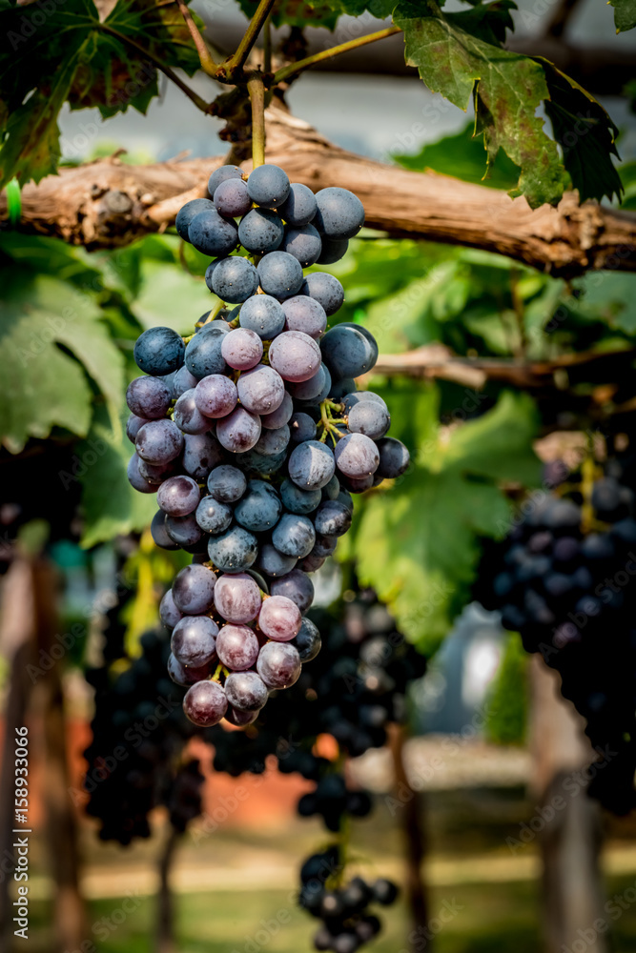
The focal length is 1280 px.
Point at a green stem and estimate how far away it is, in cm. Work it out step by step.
Position in the image: (331, 53)
Edges: (272, 81), (399, 27)
Size in the image = sqrt((399 - 272)**2 + (81 - 27)**2) = 138 px
True size ~ 6.1 cm
Distance from the camera = focal length * true size / size in the image = 1280 * 6.1 / 138 = 56.6 cm
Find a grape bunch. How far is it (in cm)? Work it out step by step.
Position in the image: (256, 435)
Edges: (230, 721), (279, 169)
Size in the image = sqrt((279 - 230)**2 + (721 - 169)**2) = 554 px
True size ~ 21.4 cm
Distance from the camera = focal length * true size / size in the image = 1280 * 21.4 / 554 = 49.4 cm
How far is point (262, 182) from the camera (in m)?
0.479
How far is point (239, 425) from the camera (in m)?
0.475
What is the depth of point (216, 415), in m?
0.473
